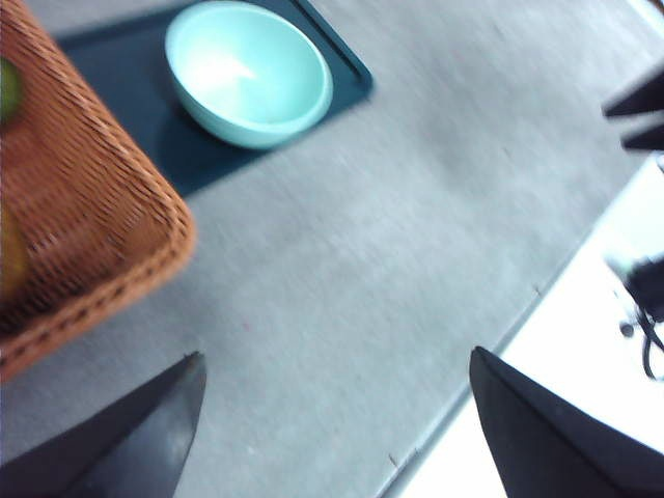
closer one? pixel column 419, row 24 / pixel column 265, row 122 The nearer one is pixel column 265, row 122.
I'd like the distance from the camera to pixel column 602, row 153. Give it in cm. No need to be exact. 58 centimeters from the camera.
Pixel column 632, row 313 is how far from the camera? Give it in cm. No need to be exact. About 48 centimeters from the camera.
